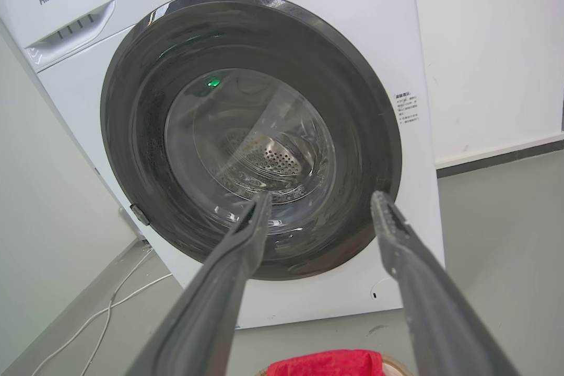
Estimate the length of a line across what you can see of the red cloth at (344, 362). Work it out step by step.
Physical span ≈ 18.8 cm
Opposite edges: (275, 362), (382, 362)
Span in the image = 382 - 275 = 107 px
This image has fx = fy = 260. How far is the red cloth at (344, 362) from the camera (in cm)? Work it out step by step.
Distance from the camera = focal length × physical span / span in the image = 260 × 18.8 / 107 = 45.7 cm
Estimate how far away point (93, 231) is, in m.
1.125
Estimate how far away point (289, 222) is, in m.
0.513
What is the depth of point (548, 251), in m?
0.638
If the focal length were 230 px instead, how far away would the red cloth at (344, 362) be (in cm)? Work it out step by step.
Distance from the camera = focal length × physical span / span in the image = 230 × 18.8 / 107 = 40.4 cm
